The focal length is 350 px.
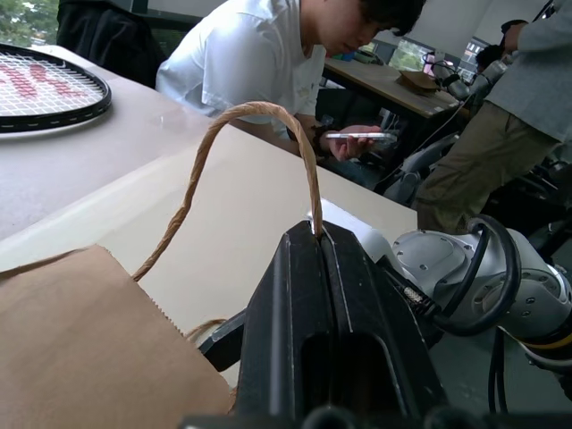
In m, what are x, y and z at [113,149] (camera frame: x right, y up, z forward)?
(-0.232, 0.090, 0.464)

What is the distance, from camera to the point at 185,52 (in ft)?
2.41

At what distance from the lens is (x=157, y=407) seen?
12.8 cm

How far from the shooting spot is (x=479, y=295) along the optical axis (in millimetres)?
222

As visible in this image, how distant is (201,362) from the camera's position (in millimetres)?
145

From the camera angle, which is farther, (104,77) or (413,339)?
(104,77)

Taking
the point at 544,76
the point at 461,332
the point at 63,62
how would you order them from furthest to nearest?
1. the point at 544,76
2. the point at 63,62
3. the point at 461,332

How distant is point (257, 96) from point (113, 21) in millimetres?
351

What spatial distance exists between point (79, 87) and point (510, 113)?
113.3cm

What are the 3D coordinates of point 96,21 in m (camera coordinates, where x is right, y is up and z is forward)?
(-0.430, 0.440, 0.774)

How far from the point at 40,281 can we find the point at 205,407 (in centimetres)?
8.8

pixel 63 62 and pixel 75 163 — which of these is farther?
pixel 63 62

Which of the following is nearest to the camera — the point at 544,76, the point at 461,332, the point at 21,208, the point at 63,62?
the point at 461,332

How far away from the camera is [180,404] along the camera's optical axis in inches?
5.15

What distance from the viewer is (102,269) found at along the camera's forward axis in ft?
0.53

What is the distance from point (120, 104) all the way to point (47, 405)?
0.56 metres

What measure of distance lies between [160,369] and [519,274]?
19.6 centimetres

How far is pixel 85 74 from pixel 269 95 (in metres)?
0.36

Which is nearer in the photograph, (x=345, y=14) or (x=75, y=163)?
(x=75, y=163)

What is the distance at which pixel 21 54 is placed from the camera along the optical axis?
51.2 centimetres

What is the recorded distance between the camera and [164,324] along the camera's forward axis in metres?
0.15

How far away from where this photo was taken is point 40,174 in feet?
1.23

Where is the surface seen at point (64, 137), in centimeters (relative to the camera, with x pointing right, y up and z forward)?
(-28.6, 10.3, 44.3)
